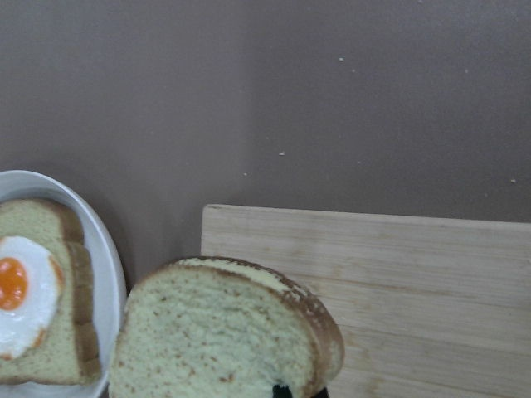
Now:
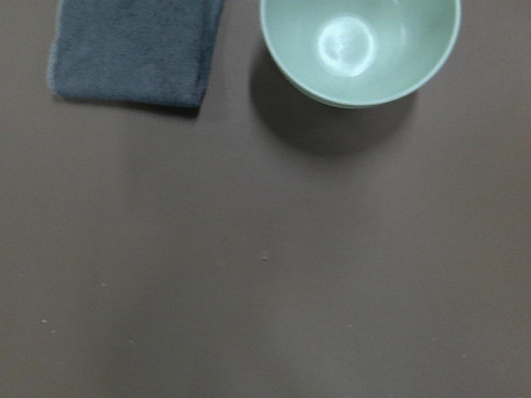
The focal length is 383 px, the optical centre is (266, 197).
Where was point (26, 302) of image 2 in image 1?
[319, 39]
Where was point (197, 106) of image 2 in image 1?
out of view
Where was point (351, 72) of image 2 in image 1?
out of view
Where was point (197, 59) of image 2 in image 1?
out of view
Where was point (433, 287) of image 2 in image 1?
out of view
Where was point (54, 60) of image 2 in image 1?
out of view
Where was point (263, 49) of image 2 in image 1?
out of view
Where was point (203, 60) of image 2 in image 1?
out of view
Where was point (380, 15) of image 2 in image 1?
out of view
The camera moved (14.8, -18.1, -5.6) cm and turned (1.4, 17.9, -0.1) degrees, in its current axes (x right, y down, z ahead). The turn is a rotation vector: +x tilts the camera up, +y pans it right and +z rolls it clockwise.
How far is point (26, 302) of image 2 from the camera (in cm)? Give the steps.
Same point in image 1: (319, 39)
Lens distortion: small
Corrected for the turn = (319, 39) rotated by (-1.4, -17.9, 0.1) degrees = (199, 49)
Parallax in y = 49 - 302 = -253 px
Pixels from centre = 49 - 197 = -148 px
Depth = (focal length × move down - pixels from centre × move ahead) / parallax = (383 × (-18.1) - (-148) × (-5.6)) / (-253) = (-6932.3 - 828.8) / (-253) = -7761.1 / (-253) = 30.7 cm
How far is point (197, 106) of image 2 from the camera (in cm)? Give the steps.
Same point in image 1: out of view, so can't triangulate
Depth by eye ≈ 31.6 cm
